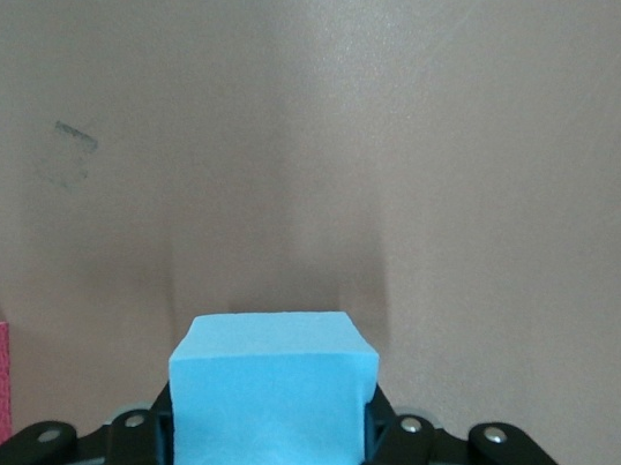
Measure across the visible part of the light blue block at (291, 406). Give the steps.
Actual size ≈ 5.2 cm
Opposite edges: (173, 406), (364, 406)
Size in pixels = 364 - 173 = 191 px
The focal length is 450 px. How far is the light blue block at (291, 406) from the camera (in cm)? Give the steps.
Distance from the camera = focal length · actual size / size in pixels = 450 · 5.2 / 191 = 12.3 cm
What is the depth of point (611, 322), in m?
0.185
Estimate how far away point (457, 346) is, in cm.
18.5
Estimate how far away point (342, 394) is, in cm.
12.4
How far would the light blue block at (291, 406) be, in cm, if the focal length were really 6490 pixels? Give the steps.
Distance from the camera = focal length · actual size / size in pixels = 6490 · 5.2 / 191 = 176.7 cm
